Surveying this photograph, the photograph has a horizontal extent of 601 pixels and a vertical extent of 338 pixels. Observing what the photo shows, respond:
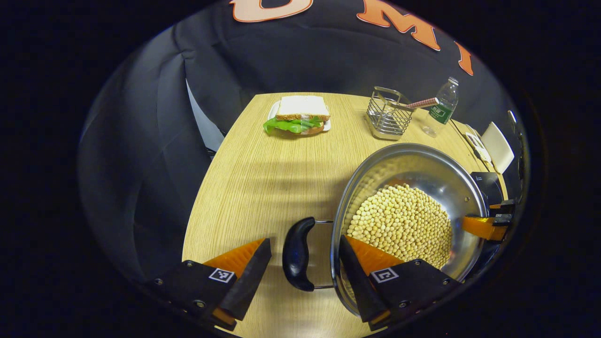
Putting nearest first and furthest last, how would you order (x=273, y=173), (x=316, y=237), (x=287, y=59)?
1. (x=316, y=237)
2. (x=273, y=173)
3. (x=287, y=59)

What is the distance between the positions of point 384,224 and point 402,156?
0.105 meters

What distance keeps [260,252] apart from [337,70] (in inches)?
22.69

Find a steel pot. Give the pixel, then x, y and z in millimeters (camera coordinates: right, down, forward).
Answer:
(413, 157), at (162, -22, 169)

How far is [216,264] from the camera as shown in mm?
77

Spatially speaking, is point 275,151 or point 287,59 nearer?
point 275,151

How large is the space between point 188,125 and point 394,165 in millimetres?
622

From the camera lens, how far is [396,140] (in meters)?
0.282

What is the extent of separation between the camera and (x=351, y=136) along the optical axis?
29.1 centimetres

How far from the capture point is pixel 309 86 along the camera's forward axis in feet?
1.558

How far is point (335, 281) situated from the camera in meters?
0.080

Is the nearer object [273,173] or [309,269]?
[309,269]

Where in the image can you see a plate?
[273,111]

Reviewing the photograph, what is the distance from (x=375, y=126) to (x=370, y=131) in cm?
2.4

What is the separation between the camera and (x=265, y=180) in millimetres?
232

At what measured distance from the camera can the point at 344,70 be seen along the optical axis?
391 mm

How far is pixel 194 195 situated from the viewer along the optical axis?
1.762 ft

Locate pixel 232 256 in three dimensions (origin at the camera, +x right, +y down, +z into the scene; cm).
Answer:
(-5.5, 7.9, 9.5)

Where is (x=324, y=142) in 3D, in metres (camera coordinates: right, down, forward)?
(0.048, -0.064, 0.283)
